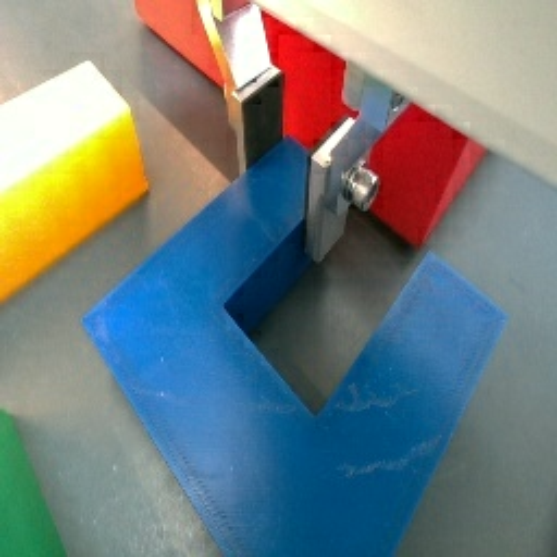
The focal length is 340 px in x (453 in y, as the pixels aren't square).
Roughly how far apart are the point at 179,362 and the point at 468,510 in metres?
0.106

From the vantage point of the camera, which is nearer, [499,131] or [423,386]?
[499,131]

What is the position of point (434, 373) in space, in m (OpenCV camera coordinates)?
(0.055, 0.024, 0.114)

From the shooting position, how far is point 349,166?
0.125 metres

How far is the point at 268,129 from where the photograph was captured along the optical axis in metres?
0.154

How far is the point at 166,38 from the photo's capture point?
0.756 ft

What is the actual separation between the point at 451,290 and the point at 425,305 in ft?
0.042

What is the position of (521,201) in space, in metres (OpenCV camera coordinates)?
(0.133, -0.031, 0.180)

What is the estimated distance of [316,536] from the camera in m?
0.091

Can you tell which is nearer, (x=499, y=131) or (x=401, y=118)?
(x=499, y=131)

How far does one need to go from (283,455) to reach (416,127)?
10.3cm

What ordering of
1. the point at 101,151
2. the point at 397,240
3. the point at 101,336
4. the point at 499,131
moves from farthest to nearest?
the point at 397,240 > the point at 101,151 > the point at 101,336 > the point at 499,131

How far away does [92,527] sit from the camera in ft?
0.360

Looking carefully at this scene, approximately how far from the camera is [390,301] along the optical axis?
5.92 inches

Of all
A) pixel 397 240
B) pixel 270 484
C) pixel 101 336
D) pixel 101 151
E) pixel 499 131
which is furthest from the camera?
pixel 397 240

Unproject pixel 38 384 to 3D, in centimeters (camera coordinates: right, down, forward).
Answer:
(-9.0, 3.1, 13.0)

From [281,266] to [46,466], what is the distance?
10.3cm

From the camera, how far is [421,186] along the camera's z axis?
0.140 m

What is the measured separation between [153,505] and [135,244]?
0.286 feet

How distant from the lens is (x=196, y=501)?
0.312 ft

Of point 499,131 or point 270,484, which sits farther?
point 270,484

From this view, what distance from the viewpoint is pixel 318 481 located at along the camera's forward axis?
3.85 inches
